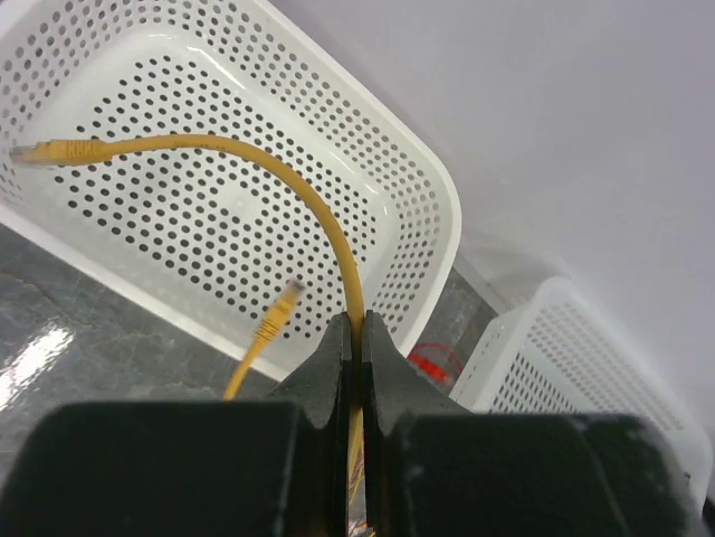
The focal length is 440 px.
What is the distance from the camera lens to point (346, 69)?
1.333 feet

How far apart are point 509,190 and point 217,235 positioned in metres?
0.270

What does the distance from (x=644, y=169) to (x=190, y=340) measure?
37.9 cm

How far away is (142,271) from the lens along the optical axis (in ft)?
1.141

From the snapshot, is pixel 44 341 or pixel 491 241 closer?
pixel 44 341

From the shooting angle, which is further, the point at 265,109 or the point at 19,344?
the point at 265,109

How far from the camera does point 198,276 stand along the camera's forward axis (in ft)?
1.235

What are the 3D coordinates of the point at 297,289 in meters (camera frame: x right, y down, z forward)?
(-0.061, 0.018, 0.405)

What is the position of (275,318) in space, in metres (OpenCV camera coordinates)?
(-0.076, 0.041, 0.375)

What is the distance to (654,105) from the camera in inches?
10.92

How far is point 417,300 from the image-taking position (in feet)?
1.278

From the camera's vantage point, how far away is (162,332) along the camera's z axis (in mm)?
362

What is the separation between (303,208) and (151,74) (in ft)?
0.569

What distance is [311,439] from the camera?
43mm

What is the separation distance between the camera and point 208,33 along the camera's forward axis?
0.375 m

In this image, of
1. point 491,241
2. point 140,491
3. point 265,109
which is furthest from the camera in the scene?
point 491,241

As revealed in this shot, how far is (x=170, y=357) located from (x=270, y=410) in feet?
1.206
